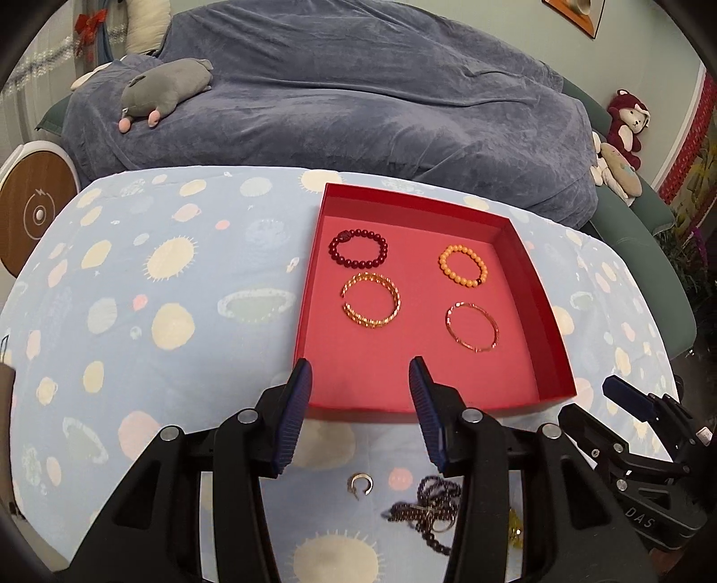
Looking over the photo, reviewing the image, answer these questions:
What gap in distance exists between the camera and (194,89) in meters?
0.695

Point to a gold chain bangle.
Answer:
(371, 300)

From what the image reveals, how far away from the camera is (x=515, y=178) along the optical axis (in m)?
0.802

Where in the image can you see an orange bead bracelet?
(463, 265)

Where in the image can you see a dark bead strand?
(425, 507)

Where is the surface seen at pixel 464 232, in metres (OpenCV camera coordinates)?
(0.139, -0.078, 0.341)

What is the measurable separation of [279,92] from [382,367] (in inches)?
42.13

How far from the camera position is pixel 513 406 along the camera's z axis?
16.7 centimetres

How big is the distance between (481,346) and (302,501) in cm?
21.3

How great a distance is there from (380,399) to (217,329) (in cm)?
15.2

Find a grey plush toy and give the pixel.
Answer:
(166,85)

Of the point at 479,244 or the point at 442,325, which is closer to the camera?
the point at 442,325

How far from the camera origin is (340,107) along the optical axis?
0.732 metres

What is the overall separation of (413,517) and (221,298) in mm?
252

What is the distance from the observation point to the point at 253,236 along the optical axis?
0.959 ft

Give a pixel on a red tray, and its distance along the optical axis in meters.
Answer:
[547,316], 0.236 meters

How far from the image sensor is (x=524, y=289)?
27.9cm

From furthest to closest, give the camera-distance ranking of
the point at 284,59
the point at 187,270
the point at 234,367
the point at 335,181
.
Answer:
the point at 284,59, the point at 335,181, the point at 187,270, the point at 234,367

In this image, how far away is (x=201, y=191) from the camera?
33.1 centimetres

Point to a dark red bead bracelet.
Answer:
(358, 247)

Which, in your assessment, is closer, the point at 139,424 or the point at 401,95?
the point at 139,424

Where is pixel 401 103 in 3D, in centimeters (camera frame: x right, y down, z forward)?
(15.8, -70.3, 85.4)

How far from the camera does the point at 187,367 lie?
193mm
